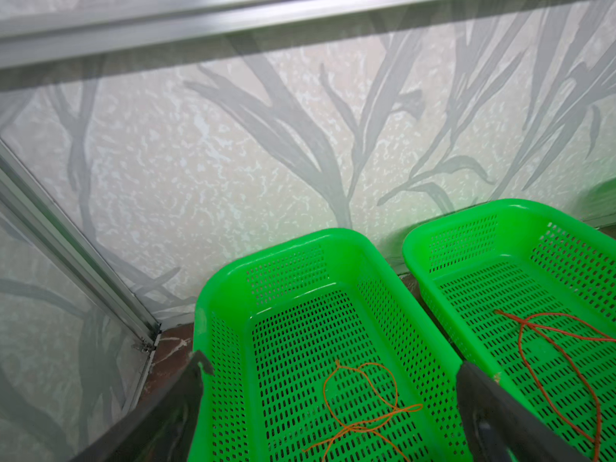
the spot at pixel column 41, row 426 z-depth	33.2 cm
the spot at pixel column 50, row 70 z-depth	28.6 cm
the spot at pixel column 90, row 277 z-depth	40.7 cm
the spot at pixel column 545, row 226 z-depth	38.3 cm
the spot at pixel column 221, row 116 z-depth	32.9 cm
